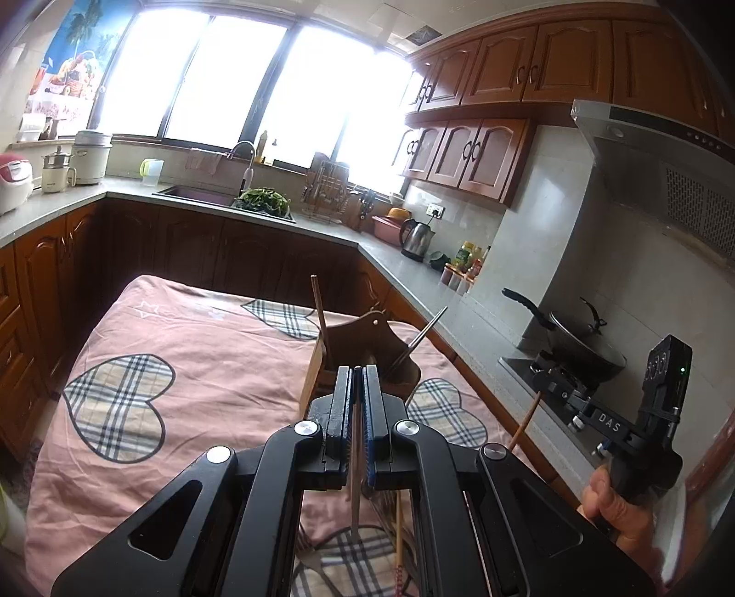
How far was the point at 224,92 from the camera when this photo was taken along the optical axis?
147.0 centimetres

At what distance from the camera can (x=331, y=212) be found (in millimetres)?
1787

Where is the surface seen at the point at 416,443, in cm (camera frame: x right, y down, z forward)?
(1.7, 3.8, 6.8)

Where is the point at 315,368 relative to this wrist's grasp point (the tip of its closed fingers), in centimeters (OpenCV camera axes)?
(-5.1, 5.6, 24.2)

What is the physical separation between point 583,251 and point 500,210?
61.7cm

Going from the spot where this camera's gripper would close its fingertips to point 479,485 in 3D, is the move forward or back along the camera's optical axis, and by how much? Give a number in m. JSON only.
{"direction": "back", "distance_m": 0.075}

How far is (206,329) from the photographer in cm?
50.6

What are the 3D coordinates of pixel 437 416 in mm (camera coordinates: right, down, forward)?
(166, 229, 514)

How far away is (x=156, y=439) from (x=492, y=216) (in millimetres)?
1624

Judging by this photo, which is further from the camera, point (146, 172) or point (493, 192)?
point (146, 172)

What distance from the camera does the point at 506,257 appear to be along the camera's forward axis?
101.1 cm

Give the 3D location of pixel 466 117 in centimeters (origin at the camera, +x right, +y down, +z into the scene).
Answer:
(59.5, -97.5, 118.7)

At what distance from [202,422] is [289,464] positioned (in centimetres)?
34.8

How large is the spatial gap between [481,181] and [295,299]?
1.148 metres

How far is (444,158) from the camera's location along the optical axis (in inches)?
54.18

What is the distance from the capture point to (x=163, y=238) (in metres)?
1.174

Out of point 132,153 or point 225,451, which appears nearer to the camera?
point 225,451

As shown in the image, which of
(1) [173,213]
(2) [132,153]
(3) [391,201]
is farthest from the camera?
(3) [391,201]

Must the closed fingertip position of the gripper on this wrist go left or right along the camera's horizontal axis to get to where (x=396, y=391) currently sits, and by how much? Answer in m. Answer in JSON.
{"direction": "right", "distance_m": 0.061}

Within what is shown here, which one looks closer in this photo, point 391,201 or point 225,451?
point 225,451

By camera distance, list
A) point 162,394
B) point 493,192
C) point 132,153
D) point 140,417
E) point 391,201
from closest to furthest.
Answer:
point 140,417, point 162,394, point 493,192, point 132,153, point 391,201

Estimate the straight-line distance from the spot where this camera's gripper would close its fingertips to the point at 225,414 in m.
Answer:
0.316

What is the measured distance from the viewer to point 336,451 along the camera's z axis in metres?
0.070

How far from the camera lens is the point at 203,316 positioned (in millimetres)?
538

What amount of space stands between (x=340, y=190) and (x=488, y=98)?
1085 mm

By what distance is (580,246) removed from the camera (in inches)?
30.23

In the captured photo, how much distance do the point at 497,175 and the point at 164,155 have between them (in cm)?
195.8
